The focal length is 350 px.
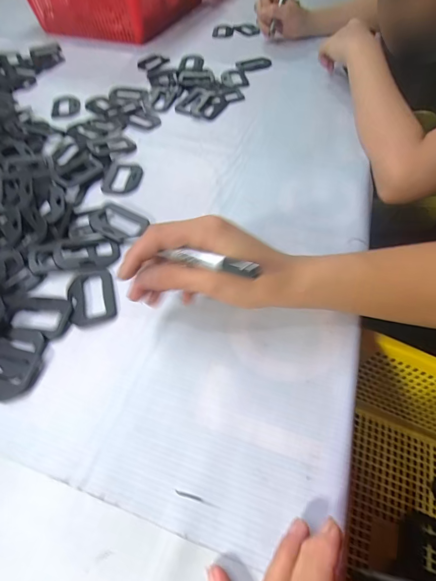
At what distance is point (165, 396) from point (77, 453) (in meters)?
0.07

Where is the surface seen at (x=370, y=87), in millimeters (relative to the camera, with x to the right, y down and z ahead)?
(197, -262, 450)

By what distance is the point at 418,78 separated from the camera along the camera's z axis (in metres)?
0.75

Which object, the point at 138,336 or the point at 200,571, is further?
the point at 138,336

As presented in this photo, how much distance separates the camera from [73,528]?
214mm

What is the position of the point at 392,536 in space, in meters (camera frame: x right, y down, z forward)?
(0.165, 0.233, 0.329)

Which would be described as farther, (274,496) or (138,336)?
(138,336)

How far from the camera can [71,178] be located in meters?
0.42

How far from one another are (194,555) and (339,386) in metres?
0.15

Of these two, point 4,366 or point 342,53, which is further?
point 342,53

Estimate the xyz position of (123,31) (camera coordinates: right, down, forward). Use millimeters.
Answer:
(-183, -501, 673)

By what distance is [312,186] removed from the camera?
40.2 cm

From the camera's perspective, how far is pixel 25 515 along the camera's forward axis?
220 mm

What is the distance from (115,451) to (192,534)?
72mm

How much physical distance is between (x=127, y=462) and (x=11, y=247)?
23.8 cm

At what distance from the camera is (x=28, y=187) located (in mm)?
396

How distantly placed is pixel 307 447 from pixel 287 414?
0.02 m

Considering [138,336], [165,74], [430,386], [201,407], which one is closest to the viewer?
[201,407]

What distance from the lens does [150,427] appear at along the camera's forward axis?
0.815ft

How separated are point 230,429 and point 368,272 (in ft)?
0.48

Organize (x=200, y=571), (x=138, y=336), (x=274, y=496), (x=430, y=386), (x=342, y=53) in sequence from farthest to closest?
(x=342, y=53), (x=430, y=386), (x=138, y=336), (x=274, y=496), (x=200, y=571)

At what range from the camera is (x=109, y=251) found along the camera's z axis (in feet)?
1.15

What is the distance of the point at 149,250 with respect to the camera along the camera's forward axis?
0.802 feet
